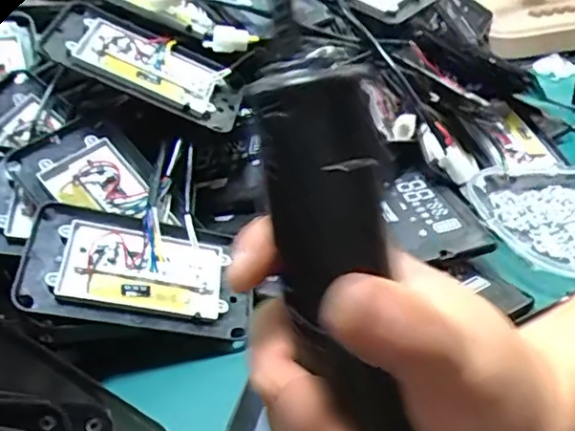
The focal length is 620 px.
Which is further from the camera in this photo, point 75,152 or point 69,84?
point 69,84

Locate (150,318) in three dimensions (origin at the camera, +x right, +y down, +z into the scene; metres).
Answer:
(-0.092, 0.069, 0.416)

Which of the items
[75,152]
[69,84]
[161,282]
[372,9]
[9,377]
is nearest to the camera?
[9,377]

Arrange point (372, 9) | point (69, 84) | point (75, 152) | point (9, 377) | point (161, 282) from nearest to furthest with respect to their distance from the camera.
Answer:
point (9, 377) → point (161, 282) → point (75, 152) → point (69, 84) → point (372, 9)

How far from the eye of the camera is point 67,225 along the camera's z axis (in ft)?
1.449

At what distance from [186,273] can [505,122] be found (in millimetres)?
380

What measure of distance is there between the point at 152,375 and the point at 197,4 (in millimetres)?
359

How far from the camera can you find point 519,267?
461 millimetres

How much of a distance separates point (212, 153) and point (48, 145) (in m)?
0.135

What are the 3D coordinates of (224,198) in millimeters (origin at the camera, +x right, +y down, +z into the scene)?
(-53, -14, 524)

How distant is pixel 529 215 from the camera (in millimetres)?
517

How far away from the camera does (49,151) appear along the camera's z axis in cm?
47.4

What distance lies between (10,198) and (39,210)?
28 millimetres

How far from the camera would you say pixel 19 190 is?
0.462 m

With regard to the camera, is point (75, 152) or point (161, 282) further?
point (75, 152)

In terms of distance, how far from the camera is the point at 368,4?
676mm

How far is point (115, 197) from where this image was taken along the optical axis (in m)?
0.473

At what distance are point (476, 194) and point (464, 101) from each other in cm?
12.6

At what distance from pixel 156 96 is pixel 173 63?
0.041m

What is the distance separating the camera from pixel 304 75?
55.5 centimetres

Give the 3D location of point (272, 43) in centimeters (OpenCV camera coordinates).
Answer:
(-1.3, -15.5, 56.1)

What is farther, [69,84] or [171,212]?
[69,84]

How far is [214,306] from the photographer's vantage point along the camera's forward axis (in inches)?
17.36
